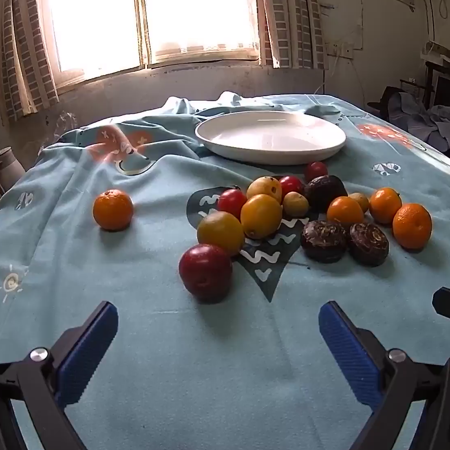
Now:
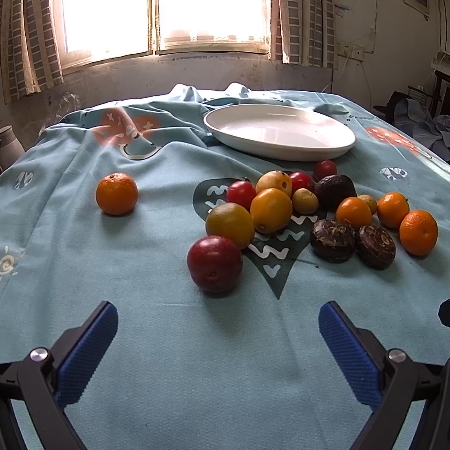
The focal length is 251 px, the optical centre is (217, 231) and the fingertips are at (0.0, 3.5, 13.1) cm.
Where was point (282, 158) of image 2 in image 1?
[273, 163]
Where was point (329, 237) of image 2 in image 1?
[319, 238]
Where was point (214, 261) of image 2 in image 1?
[204, 268]
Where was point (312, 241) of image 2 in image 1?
[303, 243]
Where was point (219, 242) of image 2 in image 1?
[208, 250]
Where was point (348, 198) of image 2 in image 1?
[338, 197]
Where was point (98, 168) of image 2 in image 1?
[94, 186]
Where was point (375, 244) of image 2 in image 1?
[366, 241]
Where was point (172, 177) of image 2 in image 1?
[165, 190]
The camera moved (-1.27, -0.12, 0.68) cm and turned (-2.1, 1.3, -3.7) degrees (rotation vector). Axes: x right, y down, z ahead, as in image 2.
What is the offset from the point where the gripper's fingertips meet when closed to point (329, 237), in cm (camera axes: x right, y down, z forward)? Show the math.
Match in image 1: (319, 238)
Lens distortion: too large to triangulate
Depth by eye ≈ 19.3 cm
Right of the camera ≈ 9.3 cm
Down from the camera ≈ 0.5 cm
Offset = (right, down, depth) − fingertips = (9.3, 0.5, 19.3) − (0.0, 3.5, 13.1) = (9.3, -3.0, 6.2) cm
Is that point where the fingertips would close? no
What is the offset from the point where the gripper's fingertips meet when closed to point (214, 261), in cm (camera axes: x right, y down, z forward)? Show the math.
Match in image 1: (204, 268)
Lens distortion: small
With the camera's turn undone = (204, 268) rotated by (2.1, -1.3, 3.7) degrees = (196, 258)
Disparity in x = 196 − 214 = -18 px
Pixels from centre = 196 − 217 = -21 px
Depth = (focal length × move right − pixels from centre × move ahead) ÷ disparity = (251 × (-1.27) − (-21) × 0.68) ÷ (-18) = (-318.77 − (-14.28)) ÷ (-18) = -304.49 ÷ (-18) = 16.9 cm
Right of the camera = (x − centre x) × depth ÷ focal length = (214 − 217) × 16.9 ÷ 251 = -0.2 cm
Down from the camera = (y − centre y) × depth ÷ focal length = (261 − 231) × 16.9 ÷ 251 = 2.0 cm
Offset = (right, down, depth) − fingertips = (-0.2, 2.0, 16.9) − (0.0, 3.5, 13.1) = (-0.2, -1.5, 3.8) cm
Is that point where the fingertips would close? no
